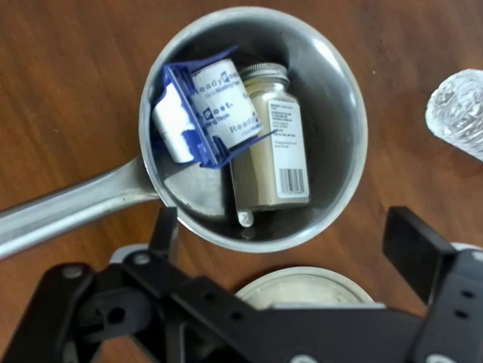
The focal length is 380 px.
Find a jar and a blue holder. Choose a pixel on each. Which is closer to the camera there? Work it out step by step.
Jar: pixel (278, 143), depth ~ 27.0 cm
Blue holder: pixel (204, 145), depth ~ 22.3 cm
Compare the depths: 22.3 < 27.0
Answer: blue holder
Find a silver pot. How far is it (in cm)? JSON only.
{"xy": [336, 122], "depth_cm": 27.5}
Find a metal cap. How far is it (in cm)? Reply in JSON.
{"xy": [265, 72], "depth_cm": 27.7}
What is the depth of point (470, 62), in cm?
40.0
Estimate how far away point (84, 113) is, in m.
0.288
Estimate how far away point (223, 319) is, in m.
0.083
